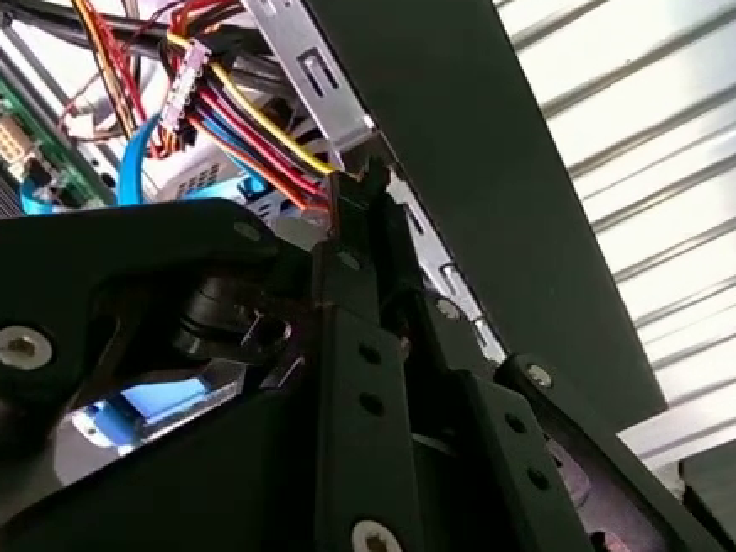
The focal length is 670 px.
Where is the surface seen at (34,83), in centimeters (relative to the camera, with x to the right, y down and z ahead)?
(-16.0, -9.3, 30.7)

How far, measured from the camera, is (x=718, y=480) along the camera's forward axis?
155.7cm

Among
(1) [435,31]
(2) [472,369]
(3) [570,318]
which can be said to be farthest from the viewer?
(3) [570,318]

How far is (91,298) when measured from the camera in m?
0.082

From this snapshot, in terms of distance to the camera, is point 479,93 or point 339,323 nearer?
point 339,323

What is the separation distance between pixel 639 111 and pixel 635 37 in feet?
0.130

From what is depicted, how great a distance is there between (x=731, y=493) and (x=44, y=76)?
5.632ft

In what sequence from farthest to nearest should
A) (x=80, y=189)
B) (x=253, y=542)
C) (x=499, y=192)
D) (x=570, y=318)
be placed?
(x=80, y=189) > (x=570, y=318) > (x=499, y=192) > (x=253, y=542)

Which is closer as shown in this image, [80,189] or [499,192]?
[499,192]

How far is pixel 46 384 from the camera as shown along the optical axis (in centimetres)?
6.6

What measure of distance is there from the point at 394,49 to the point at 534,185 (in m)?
0.052

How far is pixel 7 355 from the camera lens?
0.067 metres

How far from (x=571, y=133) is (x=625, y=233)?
0.074m

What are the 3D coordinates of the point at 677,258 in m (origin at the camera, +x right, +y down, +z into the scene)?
(0.183, -0.011, 0.410)

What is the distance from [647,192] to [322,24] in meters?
0.290

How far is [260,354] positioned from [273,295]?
10 millimetres

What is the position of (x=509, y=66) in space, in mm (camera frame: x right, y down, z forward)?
(33, -49, 159)

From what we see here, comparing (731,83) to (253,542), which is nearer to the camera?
(253,542)

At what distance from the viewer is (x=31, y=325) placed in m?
0.071

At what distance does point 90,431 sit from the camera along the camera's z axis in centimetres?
22.8

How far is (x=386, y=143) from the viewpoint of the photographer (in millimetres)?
168

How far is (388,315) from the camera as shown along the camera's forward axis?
13.1cm

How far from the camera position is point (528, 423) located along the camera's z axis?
9.9 centimetres
